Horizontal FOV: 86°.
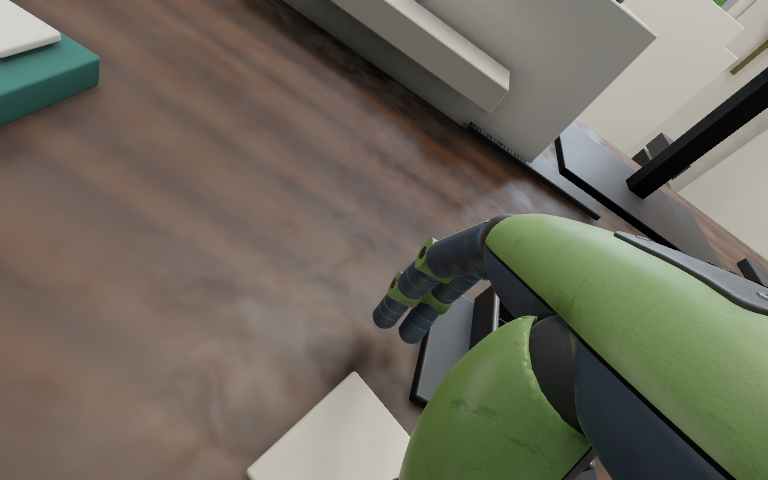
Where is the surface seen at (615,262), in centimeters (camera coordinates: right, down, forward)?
(4.3, 0.4, 7.6)

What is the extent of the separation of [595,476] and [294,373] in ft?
0.630

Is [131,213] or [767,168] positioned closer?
[131,213]

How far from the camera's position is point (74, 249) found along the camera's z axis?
0.608 ft

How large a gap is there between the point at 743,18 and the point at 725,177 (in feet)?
2.369

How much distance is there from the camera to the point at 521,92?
0.450m

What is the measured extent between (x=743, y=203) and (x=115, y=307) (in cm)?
248.2

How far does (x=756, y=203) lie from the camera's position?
184.8cm

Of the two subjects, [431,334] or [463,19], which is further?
[463,19]

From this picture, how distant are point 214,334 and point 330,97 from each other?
0.257m

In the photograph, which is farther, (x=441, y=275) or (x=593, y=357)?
(x=441, y=275)

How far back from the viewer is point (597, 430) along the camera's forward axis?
0.062 meters

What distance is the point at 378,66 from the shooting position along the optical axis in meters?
0.471

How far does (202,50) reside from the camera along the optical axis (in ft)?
1.066

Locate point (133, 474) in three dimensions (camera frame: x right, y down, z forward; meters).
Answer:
(-0.090, 0.084, 0.148)

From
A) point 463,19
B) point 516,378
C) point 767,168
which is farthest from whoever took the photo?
point 767,168

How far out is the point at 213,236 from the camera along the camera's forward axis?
22.6 cm

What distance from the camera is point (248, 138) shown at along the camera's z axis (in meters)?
0.289

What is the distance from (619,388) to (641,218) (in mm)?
619

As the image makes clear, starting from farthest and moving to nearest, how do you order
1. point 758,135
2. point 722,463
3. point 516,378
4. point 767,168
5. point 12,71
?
1. point 758,135
2. point 767,168
3. point 12,71
4. point 516,378
5. point 722,463

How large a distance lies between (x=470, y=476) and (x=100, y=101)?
0.909ft

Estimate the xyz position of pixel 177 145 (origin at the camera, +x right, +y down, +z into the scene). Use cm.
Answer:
(-12.6, -5.8, 25.3)

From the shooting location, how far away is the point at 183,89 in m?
0.286
